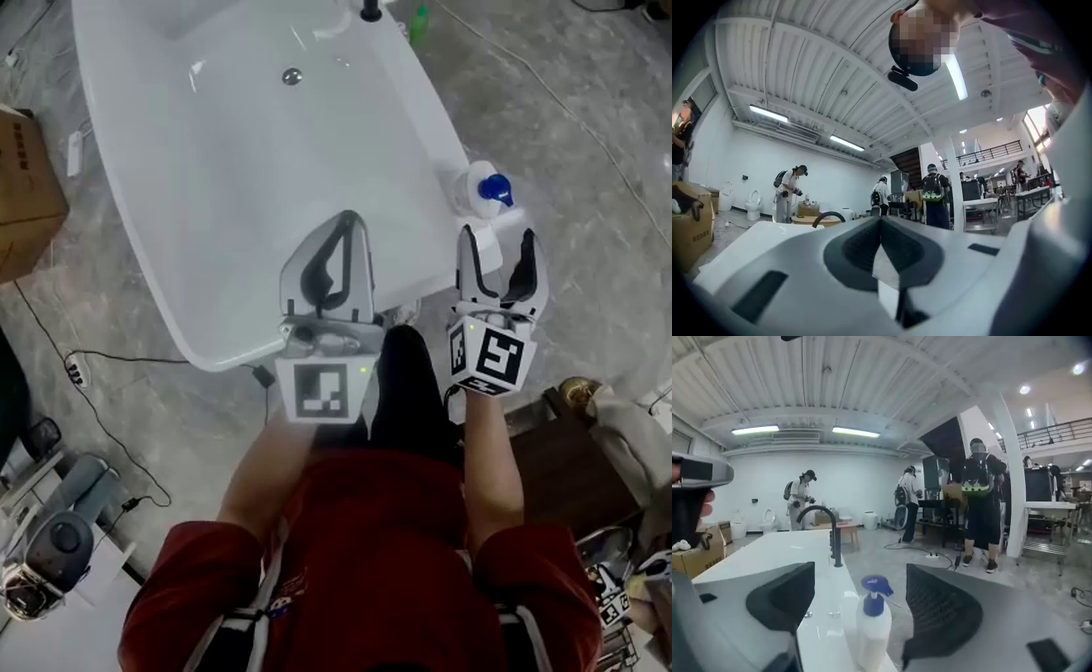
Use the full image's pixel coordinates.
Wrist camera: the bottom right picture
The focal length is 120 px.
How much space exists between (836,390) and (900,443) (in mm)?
2663

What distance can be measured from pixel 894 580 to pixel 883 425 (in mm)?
2970

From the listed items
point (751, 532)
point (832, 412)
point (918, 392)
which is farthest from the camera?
point (751, 532)

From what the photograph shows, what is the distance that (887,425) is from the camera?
2556 millimetres

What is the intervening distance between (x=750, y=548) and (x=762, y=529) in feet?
8.347

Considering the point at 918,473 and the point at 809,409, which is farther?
the point at 918,473

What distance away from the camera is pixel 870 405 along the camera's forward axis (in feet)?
7.025

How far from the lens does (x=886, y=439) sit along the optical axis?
360.3cm

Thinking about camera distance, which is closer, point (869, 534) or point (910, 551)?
point (910, 551)

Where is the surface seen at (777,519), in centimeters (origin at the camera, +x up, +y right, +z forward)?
(-44.9, -283.6, 267.3)

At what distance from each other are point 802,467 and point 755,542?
292.6 centimetres

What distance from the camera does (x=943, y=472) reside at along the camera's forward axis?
3038 mm

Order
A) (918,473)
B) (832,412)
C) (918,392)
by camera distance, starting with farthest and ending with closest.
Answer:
(918,473) → (832,412) → (918,392)

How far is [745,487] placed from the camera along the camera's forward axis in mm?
2213

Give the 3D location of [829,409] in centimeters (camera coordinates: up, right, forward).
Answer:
(190.1, -99.0, 197.6)

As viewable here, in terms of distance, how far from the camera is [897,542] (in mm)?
2463

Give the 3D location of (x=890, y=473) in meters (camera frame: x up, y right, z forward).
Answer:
(1.061, 0.290, 4.339)

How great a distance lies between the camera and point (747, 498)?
225.1 cm

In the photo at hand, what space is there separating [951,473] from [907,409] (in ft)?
6.861

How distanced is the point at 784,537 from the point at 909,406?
123.32 inches

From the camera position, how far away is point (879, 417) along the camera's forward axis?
248.7cm

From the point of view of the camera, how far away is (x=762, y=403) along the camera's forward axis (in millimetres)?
1233

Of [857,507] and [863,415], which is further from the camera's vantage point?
[857,507]
